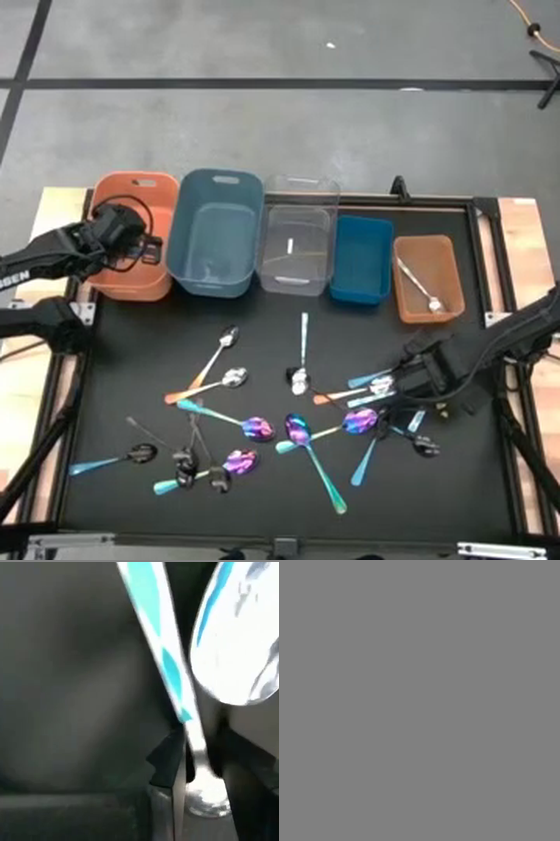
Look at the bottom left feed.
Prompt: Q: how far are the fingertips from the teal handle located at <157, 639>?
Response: 1.9 in

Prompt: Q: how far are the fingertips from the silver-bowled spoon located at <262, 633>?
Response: 2.1 in

